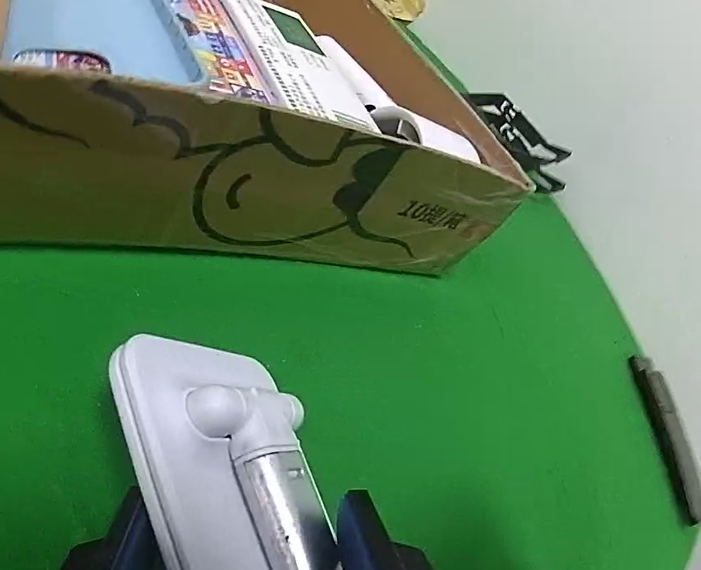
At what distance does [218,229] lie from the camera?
0.597 ft

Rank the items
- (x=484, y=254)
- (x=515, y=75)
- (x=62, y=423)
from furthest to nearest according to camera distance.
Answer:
(x=515, y=75) → (x=484, y=254) → (x=62, y=423)

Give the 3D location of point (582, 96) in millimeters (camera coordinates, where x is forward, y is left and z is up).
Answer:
(638, -339, 275)

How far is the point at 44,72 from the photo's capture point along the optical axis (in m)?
0.098

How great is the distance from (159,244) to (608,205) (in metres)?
0.614

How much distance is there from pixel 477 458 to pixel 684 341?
0.468 meters

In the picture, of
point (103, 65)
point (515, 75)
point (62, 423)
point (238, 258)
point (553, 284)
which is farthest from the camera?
point (515, 75)

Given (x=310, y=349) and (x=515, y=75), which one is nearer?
(x=310, y=349)

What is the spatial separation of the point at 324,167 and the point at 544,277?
31.9 cm

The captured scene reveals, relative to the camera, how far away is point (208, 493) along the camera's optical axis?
10.3 cm

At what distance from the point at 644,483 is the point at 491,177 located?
1.027 feet

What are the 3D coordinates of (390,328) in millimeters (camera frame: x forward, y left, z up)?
(238, -19, -20)

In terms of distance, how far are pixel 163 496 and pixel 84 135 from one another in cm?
9.6

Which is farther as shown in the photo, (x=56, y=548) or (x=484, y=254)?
(x=484, y=254)

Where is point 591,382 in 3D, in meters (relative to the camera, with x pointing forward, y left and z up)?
(0.379, -0.201, -0.070)

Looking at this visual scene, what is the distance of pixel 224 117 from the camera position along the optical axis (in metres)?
0.138

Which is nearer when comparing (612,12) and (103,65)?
(103,65)

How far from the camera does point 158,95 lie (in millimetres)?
120

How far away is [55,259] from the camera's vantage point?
0.485 feet

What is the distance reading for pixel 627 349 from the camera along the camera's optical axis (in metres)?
0.513

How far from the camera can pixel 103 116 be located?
4.63 inches

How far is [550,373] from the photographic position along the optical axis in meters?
0.330

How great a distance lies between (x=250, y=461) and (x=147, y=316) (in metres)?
0.070
